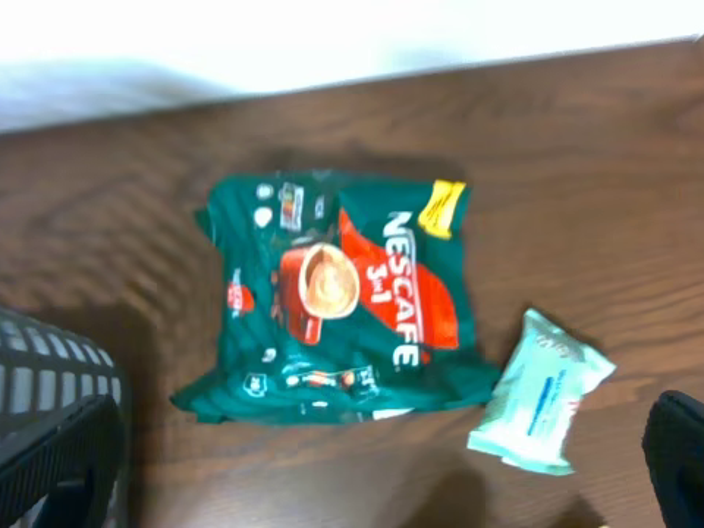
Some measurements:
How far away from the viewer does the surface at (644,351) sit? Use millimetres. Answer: approx. 406 mm
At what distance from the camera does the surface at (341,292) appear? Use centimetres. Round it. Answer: approx. 35 cm
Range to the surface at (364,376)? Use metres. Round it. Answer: approx. 0.34 m
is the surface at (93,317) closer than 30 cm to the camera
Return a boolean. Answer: false
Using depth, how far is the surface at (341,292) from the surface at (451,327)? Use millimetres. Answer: approx. 106 mm
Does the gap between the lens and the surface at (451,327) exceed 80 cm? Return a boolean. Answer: false
